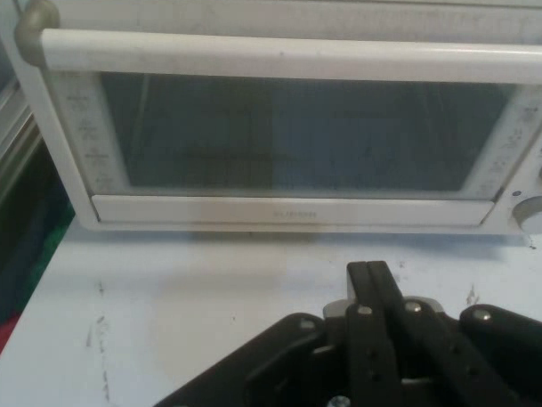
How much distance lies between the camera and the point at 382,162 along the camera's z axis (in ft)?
1.629

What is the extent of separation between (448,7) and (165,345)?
0.375 metres

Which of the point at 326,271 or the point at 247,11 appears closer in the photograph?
the point at 247,11

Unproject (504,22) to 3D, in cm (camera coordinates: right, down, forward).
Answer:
(15.8, -12.3, 36.7)

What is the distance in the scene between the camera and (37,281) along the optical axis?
57.1 centimetres

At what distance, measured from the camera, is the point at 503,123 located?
44.8cm

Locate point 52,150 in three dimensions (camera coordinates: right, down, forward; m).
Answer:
(-0.184, -0.045, 0.457)

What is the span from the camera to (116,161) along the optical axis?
481mm

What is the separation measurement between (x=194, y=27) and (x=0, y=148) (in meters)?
0.444

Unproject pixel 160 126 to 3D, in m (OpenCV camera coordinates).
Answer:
(-0.091, -0.064, 0.447)

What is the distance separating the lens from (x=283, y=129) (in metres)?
0.460

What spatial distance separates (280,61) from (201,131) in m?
0.129

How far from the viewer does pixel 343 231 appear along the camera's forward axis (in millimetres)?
577

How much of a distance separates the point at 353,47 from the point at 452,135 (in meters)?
0.155

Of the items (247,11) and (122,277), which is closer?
(247,11)

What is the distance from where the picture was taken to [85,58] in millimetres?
346

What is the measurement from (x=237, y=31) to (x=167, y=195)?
21.0 cm

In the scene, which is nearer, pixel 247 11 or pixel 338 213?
pixel 247 11

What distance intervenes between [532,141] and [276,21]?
25.1 cm

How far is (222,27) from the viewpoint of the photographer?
1.190 ft

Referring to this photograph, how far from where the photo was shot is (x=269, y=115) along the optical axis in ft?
1.459
